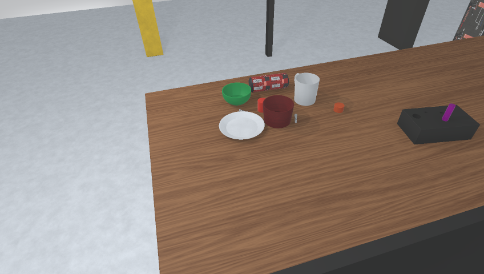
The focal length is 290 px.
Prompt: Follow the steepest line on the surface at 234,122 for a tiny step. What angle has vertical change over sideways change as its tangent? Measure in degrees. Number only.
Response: 1

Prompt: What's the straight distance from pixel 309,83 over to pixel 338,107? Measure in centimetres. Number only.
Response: 13.4

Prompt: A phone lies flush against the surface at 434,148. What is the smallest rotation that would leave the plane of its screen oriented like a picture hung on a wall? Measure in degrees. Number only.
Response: 90

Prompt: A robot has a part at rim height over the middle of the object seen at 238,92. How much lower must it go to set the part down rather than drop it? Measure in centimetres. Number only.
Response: 3.8

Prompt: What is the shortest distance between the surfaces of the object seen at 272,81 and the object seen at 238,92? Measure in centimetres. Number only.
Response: 1.5

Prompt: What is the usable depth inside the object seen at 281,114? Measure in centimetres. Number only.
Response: 5.6

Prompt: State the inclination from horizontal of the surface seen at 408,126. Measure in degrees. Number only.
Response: 90

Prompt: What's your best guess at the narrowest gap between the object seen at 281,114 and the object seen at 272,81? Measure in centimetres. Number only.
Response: 11.3

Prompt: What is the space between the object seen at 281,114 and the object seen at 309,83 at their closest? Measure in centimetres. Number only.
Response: 6.6

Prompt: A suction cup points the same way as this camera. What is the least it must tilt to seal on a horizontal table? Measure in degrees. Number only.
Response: 50

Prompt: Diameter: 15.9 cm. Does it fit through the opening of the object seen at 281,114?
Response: No.

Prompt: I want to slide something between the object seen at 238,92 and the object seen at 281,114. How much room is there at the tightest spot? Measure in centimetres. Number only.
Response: 7.5

